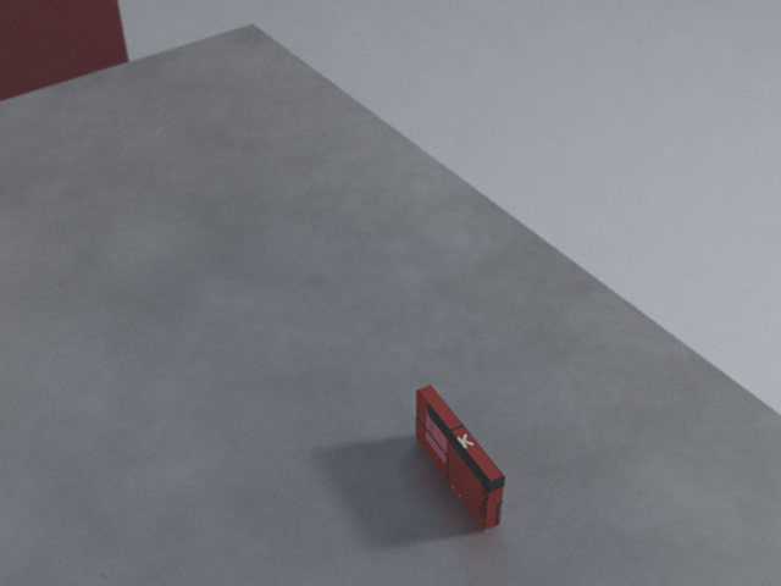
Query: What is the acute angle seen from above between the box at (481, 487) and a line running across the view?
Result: 61 degrees
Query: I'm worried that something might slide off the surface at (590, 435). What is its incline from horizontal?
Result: 0 degrees
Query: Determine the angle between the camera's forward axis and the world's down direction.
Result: 49 degrees
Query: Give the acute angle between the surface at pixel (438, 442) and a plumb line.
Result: 0 degrees
